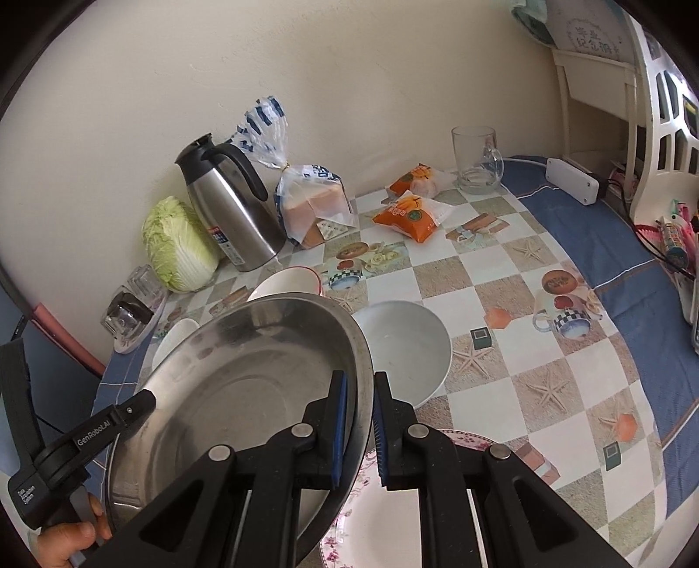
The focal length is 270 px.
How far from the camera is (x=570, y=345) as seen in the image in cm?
20.9

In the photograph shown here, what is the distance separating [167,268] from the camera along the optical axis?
44.5cm

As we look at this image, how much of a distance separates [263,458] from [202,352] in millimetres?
162

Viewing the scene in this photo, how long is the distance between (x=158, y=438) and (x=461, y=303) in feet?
1.113

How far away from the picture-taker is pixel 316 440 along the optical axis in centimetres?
7.5

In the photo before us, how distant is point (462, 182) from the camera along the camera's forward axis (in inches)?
16.91

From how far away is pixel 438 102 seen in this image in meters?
0.392

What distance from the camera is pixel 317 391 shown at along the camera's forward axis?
14.4cm

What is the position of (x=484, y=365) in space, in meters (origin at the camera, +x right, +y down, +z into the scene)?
(0.129, 0.057, 0.239)

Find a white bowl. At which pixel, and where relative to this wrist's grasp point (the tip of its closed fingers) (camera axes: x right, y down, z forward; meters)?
[406,345], offset (0.051, 0.001, 0.129)

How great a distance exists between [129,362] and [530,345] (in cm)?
77.4

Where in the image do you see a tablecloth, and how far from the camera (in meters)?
[546, 385], 0.199 meters

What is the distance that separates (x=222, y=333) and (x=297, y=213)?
265 mm

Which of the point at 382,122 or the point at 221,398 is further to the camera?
the point at 382,122

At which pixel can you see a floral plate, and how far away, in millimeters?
[385,524], 171 millimeters

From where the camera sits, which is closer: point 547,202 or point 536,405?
point 536,405

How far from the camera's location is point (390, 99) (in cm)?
39.3

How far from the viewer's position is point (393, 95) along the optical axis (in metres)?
0.386

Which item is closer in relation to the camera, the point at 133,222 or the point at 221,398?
the point at 221,398

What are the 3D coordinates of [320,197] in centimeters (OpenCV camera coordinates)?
(-5.3, -17.3, 39.3)
